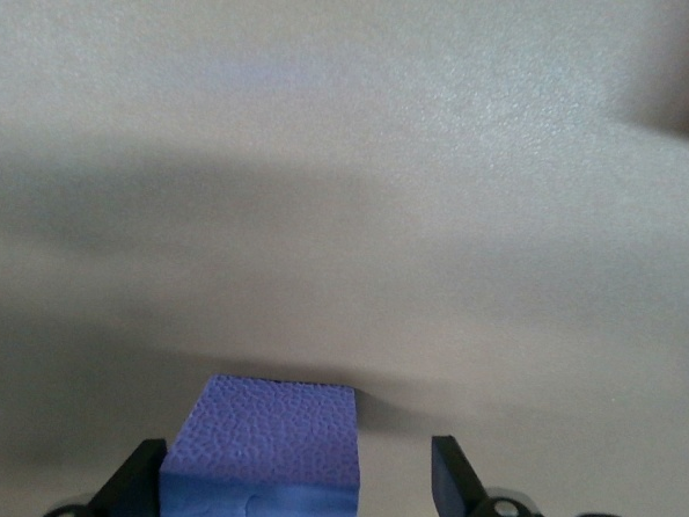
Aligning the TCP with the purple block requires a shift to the left.
